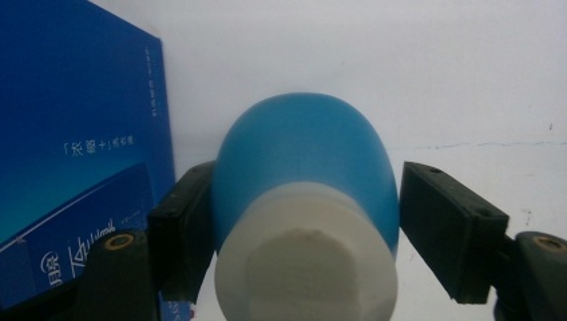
the spot at column 539, row 47 distance from viewpoint	0.21 m
distance camera to the white ribbed cap at column 304, row 266	0.06 m
larger camera distance the glossy blue box at column 74, row 134 or the spot at column 268, row 22	The spot at column 268, row 22
the spot at column 122, row 173 depth estimate	0.15 m
range the glossy blue box at column 74, row 134 to the white ribbed cap at column 304, row 266	0.11 m
the spot at column 87, row 119 camera depth	0.13 m
camera range to the spot at column 348, row 47	0.22 m
sensor-to-spot at column 412, row 201 distance	0.10 m
